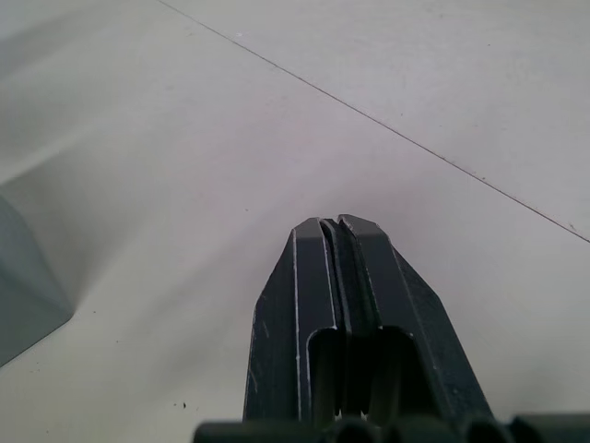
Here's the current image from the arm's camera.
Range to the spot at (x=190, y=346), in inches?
5.4 in.
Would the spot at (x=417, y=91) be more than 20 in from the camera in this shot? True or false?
false
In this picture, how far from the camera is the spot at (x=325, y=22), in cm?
About 27.1 cm.
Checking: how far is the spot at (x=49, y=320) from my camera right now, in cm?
About 13.8 cm.
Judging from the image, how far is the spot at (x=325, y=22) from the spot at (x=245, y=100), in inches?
Around 4.1 in.
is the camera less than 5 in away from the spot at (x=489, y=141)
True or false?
false
